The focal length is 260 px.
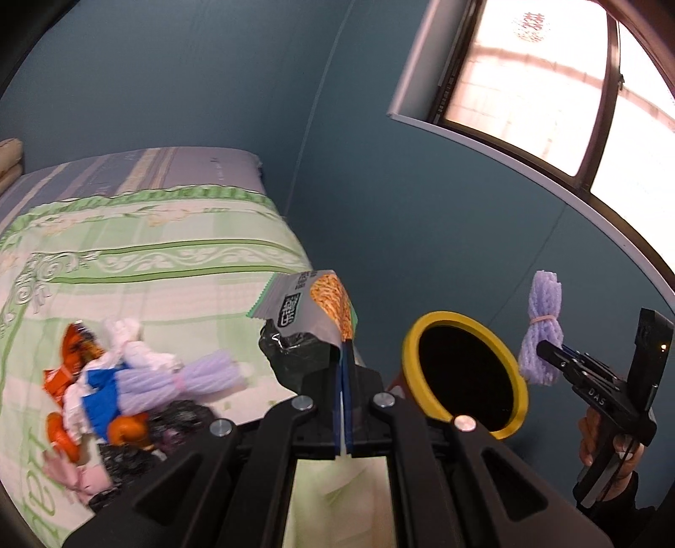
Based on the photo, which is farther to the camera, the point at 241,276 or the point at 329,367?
the point at 241,276

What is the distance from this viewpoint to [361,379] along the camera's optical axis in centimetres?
9.4

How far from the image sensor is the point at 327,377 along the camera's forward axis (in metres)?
0.095

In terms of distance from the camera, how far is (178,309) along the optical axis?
1.110ft

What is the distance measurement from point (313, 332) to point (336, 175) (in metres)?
1.153

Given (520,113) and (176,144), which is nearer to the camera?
(520,113)

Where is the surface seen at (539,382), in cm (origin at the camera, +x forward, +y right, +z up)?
(19.1, 20.5, -9.7)

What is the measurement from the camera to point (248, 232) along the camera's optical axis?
519mm

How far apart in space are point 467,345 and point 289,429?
1.683 ft

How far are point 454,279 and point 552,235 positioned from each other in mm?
283

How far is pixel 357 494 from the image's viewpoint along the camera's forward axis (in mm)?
214

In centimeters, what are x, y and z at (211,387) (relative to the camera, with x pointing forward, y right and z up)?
(24.4, -13.9, -11.0)

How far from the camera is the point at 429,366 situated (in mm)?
505

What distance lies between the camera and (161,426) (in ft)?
0.582

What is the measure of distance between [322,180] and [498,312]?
1.061 metres

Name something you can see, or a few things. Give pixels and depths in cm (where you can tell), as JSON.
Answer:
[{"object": "window", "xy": [549, 84]}, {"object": "green bedspread", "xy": [169, 270], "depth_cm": 38.4}]

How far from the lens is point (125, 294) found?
32.3 centimetres

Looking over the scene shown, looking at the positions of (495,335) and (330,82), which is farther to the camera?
(330,82)
